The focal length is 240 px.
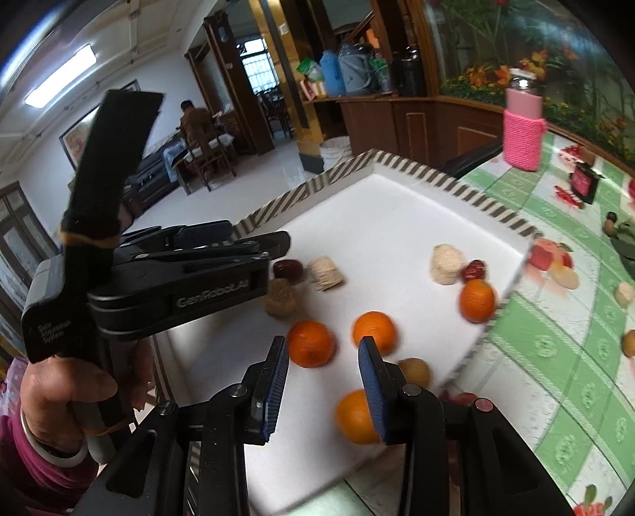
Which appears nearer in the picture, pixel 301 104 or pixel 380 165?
pixel 380 165

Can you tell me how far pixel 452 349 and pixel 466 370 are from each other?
19 millimetres

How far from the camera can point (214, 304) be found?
0.323ft

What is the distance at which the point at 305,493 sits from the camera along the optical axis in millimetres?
111

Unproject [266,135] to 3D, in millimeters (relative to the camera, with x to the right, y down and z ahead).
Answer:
(-783, -2195, 3122)

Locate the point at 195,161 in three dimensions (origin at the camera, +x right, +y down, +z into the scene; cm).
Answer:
(-151.8, -149.2, 246.8)

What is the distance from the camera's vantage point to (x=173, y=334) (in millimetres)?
211

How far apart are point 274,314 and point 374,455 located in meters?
0.13

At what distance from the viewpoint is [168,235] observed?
15.9 centimetres

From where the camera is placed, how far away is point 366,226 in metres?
0.25

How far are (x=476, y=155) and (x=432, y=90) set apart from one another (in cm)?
103.3

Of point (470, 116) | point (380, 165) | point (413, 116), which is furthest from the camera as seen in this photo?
point (413, 116)

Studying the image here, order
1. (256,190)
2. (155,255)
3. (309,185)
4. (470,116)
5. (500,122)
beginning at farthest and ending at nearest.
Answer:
1. (256,190)
2. (470,116)
3. (500,122)
4. (309,185)
5. (155,255)

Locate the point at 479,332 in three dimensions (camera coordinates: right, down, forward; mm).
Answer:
(119, 37, 152)

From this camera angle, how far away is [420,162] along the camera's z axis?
127.2cm

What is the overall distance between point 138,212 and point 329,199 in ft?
14.36

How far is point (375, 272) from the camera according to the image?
0.684 ft

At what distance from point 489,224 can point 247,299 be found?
0.766 ft

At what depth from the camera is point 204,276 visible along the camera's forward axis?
0.297ft

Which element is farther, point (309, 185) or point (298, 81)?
point (298, 81)

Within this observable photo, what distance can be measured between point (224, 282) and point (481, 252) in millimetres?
220

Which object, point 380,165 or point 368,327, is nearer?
point 368,327

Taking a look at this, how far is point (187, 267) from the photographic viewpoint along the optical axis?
0.312 feet
